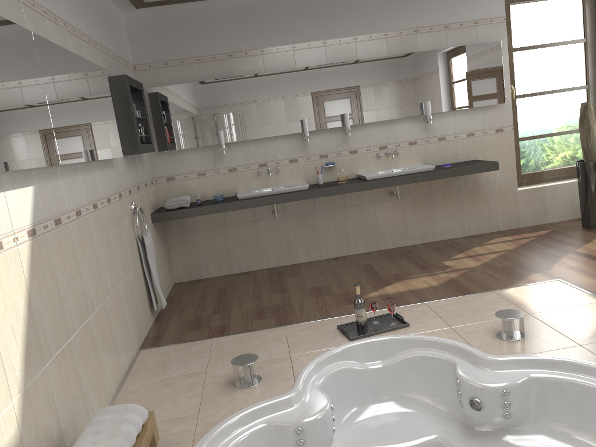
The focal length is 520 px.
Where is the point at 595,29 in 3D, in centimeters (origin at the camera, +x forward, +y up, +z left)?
(534, 200, -307)

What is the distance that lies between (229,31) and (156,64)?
75 centimetres

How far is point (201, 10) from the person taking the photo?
189 inches

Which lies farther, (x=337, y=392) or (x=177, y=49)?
(x=177, y=49)

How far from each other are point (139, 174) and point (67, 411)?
2.50 m

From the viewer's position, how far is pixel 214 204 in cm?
461

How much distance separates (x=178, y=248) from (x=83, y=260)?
2397 mm

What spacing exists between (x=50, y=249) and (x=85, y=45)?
168 cm

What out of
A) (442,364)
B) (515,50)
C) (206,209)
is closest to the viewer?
(442,364)

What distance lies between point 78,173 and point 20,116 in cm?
84

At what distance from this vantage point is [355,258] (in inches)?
202

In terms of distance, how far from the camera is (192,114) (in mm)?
4865

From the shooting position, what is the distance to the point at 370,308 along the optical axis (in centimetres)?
335

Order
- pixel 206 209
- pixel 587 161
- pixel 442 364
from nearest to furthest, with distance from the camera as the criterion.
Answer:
pixel 442 364
pixel 206 209
pixel 587 161

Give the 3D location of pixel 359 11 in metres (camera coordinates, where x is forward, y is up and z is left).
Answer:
(4.94, 2.03, -0.59)

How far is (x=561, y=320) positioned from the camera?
302 cm

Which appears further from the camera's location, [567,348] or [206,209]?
[206,209]

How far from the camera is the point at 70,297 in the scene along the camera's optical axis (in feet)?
8.17

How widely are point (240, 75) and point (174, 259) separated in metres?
1.90

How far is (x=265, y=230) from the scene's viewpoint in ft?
17.0

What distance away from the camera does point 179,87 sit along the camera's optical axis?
4.82 m

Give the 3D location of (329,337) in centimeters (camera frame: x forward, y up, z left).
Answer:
(327, -72, -20)
